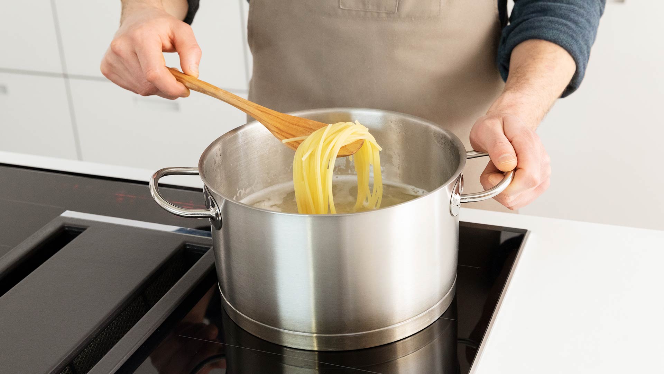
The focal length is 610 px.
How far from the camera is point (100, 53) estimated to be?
8.23 ft

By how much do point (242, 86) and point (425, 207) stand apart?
1.84 meters

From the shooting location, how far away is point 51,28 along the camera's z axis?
99.6 inches

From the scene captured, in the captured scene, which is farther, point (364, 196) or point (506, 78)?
point (506, 78)

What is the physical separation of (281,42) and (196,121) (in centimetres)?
139

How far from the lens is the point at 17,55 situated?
8.72ft

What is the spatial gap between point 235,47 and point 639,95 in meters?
1.38

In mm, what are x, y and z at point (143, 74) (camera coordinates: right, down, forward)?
(-274, -163, 891)

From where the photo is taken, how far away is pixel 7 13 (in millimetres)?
2588

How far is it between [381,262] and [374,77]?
23.6 inches

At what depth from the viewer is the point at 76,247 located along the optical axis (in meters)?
0.80

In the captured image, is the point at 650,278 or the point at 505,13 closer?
the point at 650,278

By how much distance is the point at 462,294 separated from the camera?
723 millimetres

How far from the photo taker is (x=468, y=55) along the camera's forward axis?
1114 mm

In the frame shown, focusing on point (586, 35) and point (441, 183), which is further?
point (586, 35)

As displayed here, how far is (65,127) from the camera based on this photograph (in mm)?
2734

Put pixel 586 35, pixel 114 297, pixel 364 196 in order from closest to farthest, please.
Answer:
pixel 114 297, pixel 364 196, pixel 586 35

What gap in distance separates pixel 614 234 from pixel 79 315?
672 mm

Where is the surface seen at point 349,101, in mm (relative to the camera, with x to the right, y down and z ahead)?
(33, -160, 1150)

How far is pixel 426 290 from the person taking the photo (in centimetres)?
63

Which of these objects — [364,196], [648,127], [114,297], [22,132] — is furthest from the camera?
[22,132]

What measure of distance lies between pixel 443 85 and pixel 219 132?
1.49 m

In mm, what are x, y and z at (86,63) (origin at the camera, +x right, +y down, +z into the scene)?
(-1019, -512, 2549)
